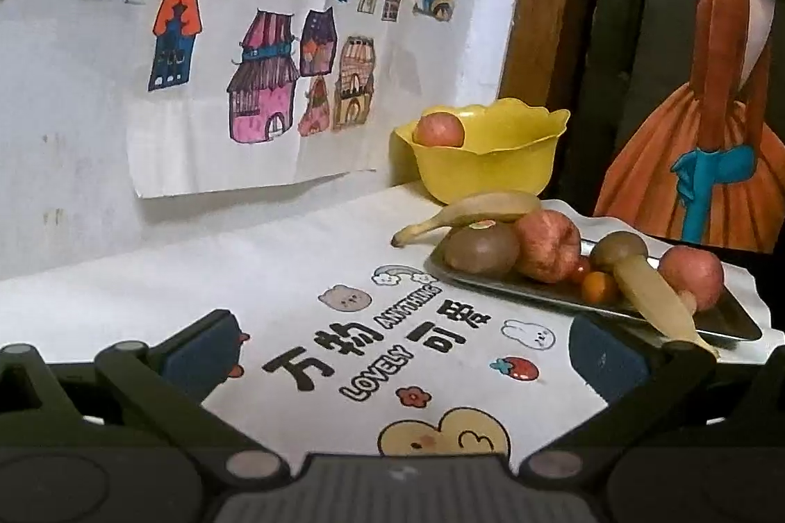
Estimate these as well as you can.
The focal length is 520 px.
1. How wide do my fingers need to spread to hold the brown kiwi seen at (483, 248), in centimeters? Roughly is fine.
4
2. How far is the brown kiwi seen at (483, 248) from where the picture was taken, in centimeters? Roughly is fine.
41
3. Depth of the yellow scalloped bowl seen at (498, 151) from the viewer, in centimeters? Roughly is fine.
56
